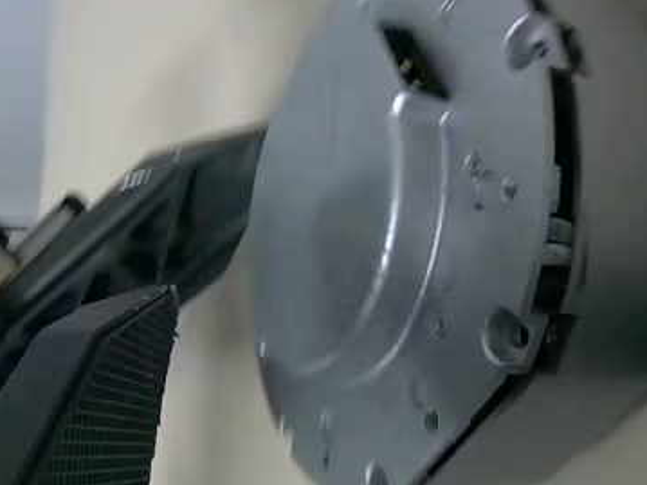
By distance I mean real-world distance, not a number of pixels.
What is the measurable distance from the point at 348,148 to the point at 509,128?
32 millimetres

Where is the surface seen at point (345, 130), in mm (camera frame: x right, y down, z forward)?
(3, -17, 106)

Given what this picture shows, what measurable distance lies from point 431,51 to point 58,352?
58 mm

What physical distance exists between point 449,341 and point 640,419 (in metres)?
0.04

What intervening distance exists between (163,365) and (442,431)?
37 millimetres

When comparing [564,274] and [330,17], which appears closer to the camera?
[564,274]

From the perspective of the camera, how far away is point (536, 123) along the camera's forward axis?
0.07 meters

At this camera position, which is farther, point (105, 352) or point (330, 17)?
point (330, 17)

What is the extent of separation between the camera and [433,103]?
0.09 m

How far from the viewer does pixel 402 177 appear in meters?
0.09

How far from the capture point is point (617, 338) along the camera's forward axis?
0.08 metres

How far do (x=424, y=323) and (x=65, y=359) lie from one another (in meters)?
0.04

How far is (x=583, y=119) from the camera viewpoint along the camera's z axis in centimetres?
7.4

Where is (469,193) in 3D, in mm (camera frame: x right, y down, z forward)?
(17, -6, 83)

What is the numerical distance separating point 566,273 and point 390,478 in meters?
0.04

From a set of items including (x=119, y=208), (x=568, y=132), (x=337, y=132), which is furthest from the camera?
(x=119, y=208)

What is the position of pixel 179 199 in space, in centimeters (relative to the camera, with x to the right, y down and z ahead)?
(-3.0, -0.9, 15.0)

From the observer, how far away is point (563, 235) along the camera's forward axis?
75mm

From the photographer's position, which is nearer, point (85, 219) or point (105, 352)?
point (105, 352)

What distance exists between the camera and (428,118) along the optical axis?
0.09 metres

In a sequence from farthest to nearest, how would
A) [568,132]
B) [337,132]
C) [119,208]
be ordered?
[119,208]
[337,132]
[568,132]

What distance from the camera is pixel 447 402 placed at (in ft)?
0.27

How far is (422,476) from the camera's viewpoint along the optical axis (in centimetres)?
8.7
